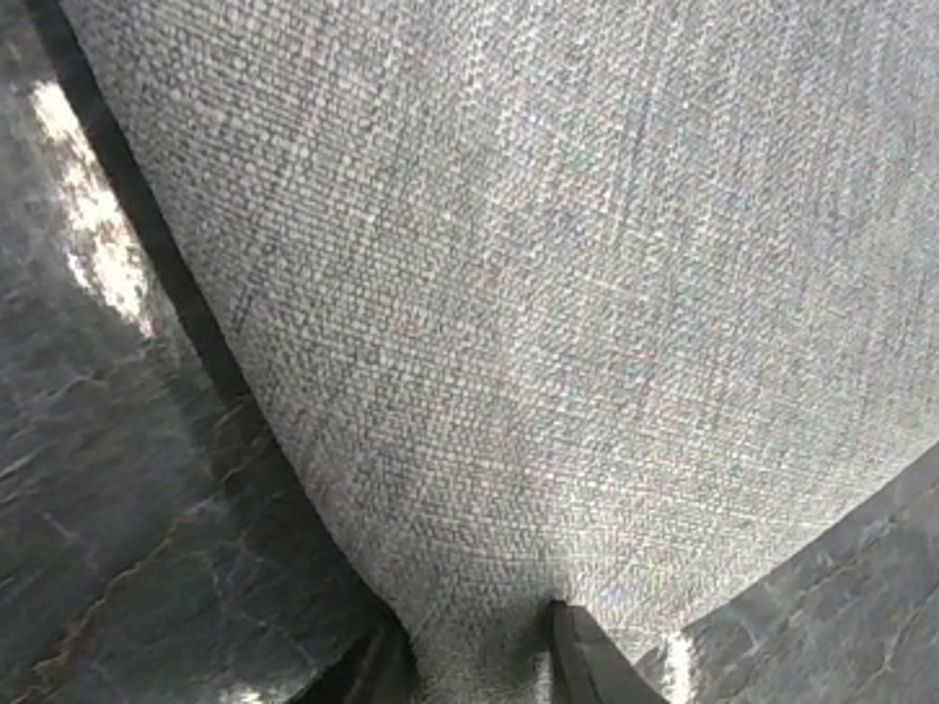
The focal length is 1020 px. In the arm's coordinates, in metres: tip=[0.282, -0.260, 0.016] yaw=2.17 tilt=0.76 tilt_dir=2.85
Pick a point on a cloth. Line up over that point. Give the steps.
Cloth: pixel (611, 216)
Spot straight below the gripper: (474, 633)
Gap right in the image ≈ 0.022 m
Gap up in the image ≈ 0.057 m
Image right, in the arm's axes = (cos(yaw), sin(yaw)) = (cos(2.17), sin(2.17)) = (-0.564, 0.826)
Image up, in the arm's axes = (-sin(yaw), cos(yaw)) = (-0.826, -0.564)
Move = gap right · image right + gap up · image up = 0.022 · (-0.564, 0.826) + 0.057 · (-0.826, -0.564) = (-0.059, -0.014) m
Goal = tip + move = (0.282, -0.260) + (-0.059, -0.014) = (0.223, -0.274) m
Length of the move = √((-0.059)² + (-0.014)²) = 0.061 m
Lined up already (within 0.02 m)? 0.061 ≥ 0.02, so no
